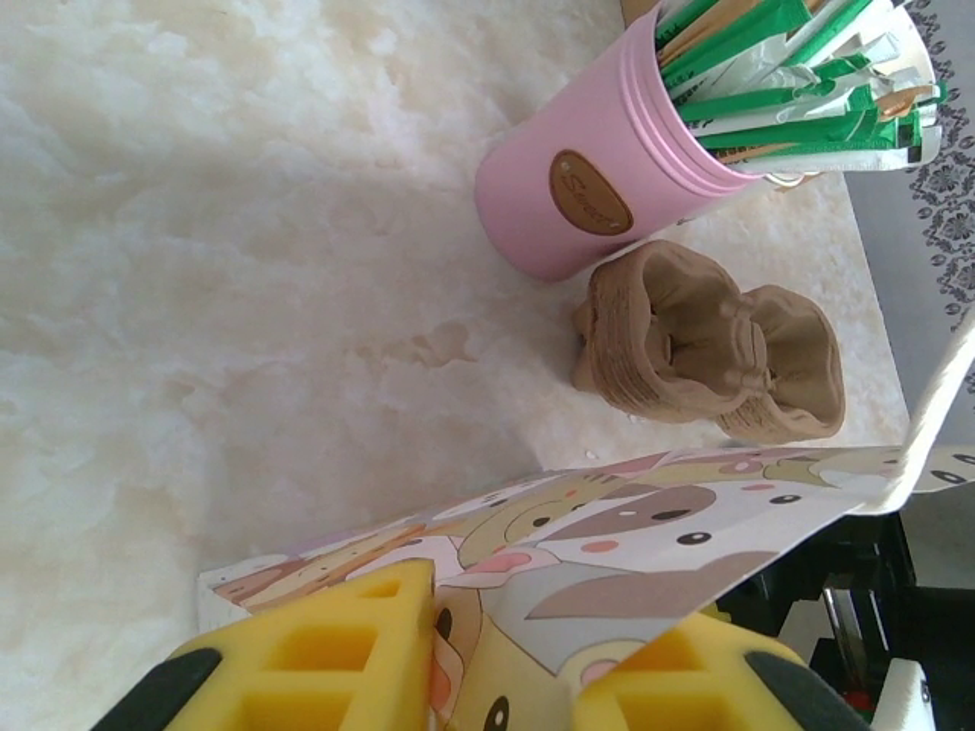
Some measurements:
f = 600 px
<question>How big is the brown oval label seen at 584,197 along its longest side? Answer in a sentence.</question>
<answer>I make the brown oval label seen at 584,197 about 55 millimeters.</answer>
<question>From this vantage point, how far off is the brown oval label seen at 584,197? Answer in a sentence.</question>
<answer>That's 333 millimeters.</answer>
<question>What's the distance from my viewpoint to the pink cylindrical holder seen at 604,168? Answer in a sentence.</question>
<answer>I'd say 314 millimeters.</answer>
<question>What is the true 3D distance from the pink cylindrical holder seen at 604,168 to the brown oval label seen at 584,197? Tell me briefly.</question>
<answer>Estimated: 22 millimeters.</answer>
